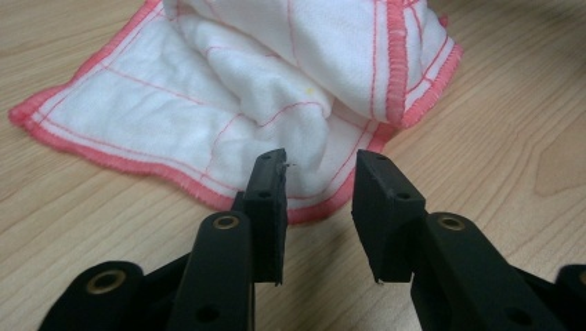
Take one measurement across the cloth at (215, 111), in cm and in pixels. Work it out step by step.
Physical size ≈ 18.3 cm
Edge pixels: (11, 111), (426, 111)
Size in the image = 426 − 11 = 415 px
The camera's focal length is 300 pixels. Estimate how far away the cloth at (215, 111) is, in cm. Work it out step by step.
Distance = focal length × physical size / size in the image = 300 × 18.3 / 415 = 13.2 cm
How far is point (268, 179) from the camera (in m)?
0.081
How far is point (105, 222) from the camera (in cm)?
11.6
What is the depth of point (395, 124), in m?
0.118
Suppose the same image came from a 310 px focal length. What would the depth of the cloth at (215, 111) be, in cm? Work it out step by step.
Distance = focal length × physical size / size in the image = 310 × 18.3 / 415 = 13.7 cm
